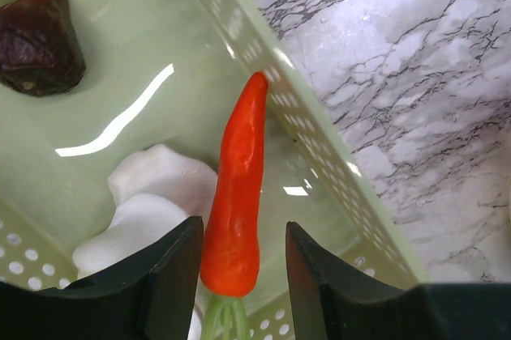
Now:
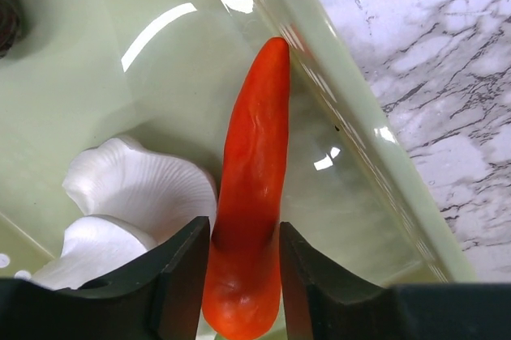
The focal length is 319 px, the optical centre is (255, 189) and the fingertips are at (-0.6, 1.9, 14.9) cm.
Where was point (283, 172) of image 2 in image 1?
[261, 171]
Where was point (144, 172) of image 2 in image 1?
[172, 170]
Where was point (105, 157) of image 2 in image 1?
[145, 159]
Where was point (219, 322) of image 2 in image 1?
[215, 284]
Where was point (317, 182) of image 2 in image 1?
[282, 179]
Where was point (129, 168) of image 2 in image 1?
[162, 167]
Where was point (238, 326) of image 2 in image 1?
[230, 285]
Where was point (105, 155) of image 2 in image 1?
[146, 157]
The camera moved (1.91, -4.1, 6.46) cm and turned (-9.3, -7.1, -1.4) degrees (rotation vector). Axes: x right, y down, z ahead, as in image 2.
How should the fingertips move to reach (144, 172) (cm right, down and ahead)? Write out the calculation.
Match in image 1: (172, 170)
Lens distortion: small
With the camera's turn undone = (172, 170) rotated by (9.3, 7.1, 1.4) degrees = (213, 117)
Disparity in x = 213 - 144 = 69 px
Pixels from centre = 213 - 255 = -42 px
Depth = (focal length * move right - pixels from centre * move ahead) / disparity = (319 * 1.91 - (-42) * 6.46) / 69 = (609.29 - (-271.32)) / 69 = 880.61 / 69 = 12.8 cm
Right of the camera = (x - centre x) * depth / focal length = (144 - 255) * 12.8 / 319 = -4.5 cm
Down from the camera = (y - centre y) * depth / focal length = (172 - 189) * 12.8 / 319 = -0.7 cm
Offset = (right, down, depth) - fingertips = (-4.5, -0.7, 12.8) - (-0.6, 1.9, 14.9) = (-3.9, -2.6, -2.1) cm
Between the fingers? no
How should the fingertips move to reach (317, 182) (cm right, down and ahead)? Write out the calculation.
Match in image 1: (282, 179)
Lens distortion: small
With the camera's turn undone = (282, 179) rotated by (9.3, 7.1, 1.4) degrees = (324, 127)
Disparity in y = 127 - 182 = -55 px
Pixels from centre = 127 - 189 = -62 px
Depth = (focal length * move down - pixels from centre * move ahead) / disparity = (319 * (-4.1) - (-62) * 6.46) / (-55) = (-1307.9 - (-400.52)) / (-55) = -907.38 / (-55) = 16.5 cm
Right of the camera = (x - centre x) * depth / focal length = (317 - 255) * 16.5 / 319 = 3.2 cm
Down from the camera = (y - centre y) * depth / focal length = (182 - 189) * 16.5 / 319 = -0.4 cm
Offset = (right, down, depth) - fingertips = (3.2, -0.4, 16.5) - (-0.6, 1.9, 14.9) = (3.8, -2.3, 1.6) cm
Between the fingers? no
